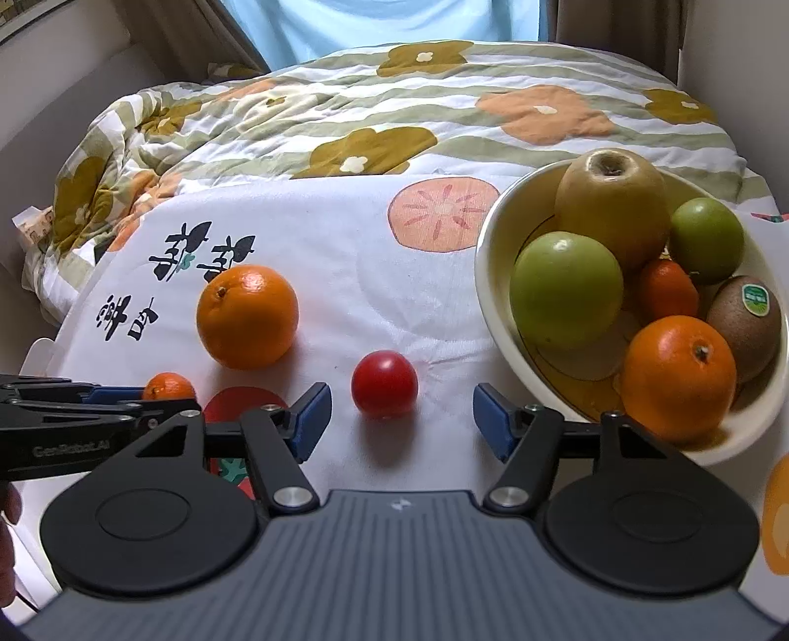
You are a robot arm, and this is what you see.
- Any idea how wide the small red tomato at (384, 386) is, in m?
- Probably around 0.031 m.
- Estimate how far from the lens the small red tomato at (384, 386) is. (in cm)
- Roughly 16.3 cm.
